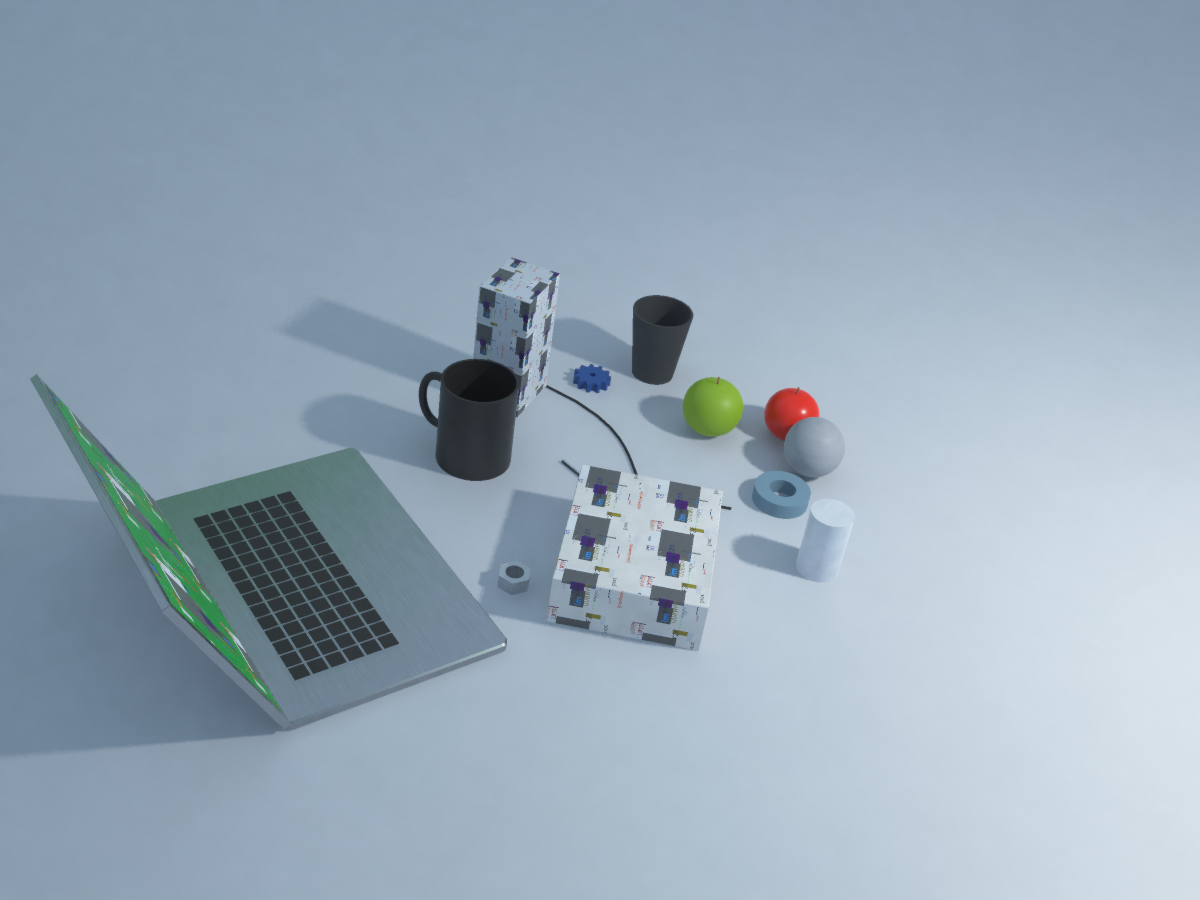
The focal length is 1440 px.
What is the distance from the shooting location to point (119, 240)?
1996 millimetres

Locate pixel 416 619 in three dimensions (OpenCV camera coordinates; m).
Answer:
(-0.186, 0.172, 1.463)

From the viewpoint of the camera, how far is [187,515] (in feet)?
5.07

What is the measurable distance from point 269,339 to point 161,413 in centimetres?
20.2

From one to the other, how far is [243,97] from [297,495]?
1.07m

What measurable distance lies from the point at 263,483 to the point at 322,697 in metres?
0.33

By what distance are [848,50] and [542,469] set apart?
1.59 m

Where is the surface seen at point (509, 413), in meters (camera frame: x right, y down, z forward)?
(-0.103, -0.042, 1.637)

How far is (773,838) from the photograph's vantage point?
1.31 metres

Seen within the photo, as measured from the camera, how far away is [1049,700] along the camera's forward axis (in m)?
1.50

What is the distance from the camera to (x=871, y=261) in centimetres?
222.0

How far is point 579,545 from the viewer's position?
150.9 cm

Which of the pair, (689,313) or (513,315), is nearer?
(513,315)

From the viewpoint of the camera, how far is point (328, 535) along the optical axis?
1547 mm

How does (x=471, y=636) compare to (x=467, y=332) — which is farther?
(x=467, y=332)

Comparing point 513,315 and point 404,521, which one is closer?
point 404,521

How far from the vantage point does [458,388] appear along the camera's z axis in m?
1.69
